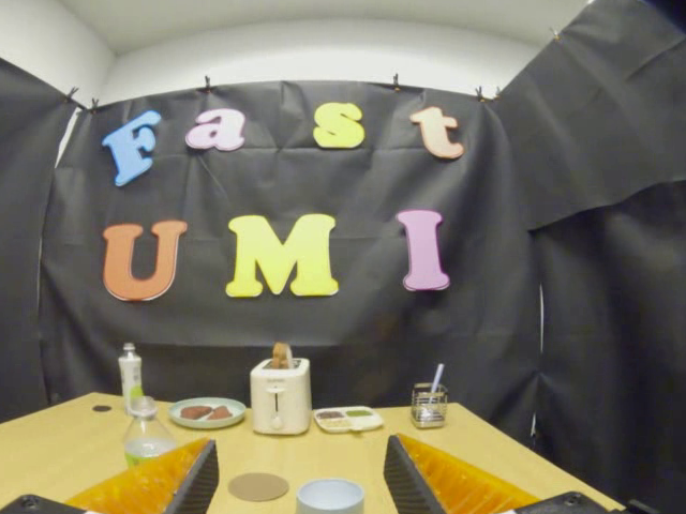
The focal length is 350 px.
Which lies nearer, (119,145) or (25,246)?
(25,246)

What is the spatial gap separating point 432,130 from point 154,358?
1340 millimetres

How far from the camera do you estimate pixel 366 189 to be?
1.14 meters

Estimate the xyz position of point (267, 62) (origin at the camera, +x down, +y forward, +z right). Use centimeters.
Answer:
(-104.5, 131.3, -30.3)

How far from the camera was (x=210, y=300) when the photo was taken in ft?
3.20

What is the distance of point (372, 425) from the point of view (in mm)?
660

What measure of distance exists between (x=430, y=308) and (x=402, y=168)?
549 mm

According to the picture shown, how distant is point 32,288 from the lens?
0.82 m

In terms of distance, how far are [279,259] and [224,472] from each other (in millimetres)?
731

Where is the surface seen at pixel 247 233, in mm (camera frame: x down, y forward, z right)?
(-88, 1061, -299)

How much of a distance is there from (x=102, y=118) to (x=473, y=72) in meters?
1.73

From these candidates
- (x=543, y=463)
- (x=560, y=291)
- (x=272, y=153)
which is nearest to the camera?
(x=543, y=463)

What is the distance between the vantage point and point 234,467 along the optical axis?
0.44m

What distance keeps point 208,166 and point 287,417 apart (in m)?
0.96

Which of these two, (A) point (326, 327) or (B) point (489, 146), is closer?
(A) point (326, 327)

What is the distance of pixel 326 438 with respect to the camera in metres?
0.61

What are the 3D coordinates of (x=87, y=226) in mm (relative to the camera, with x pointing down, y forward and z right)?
(-164, 978, -892)

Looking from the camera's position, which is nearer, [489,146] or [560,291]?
[560,291]

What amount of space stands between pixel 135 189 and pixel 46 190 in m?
0.39

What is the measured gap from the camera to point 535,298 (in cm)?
104.5

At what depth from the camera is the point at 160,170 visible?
3.585 ft

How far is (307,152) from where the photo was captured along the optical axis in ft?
3.81

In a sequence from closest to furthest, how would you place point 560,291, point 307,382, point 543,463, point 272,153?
point 543,463
point 307,382
point 560,291
point 272,153
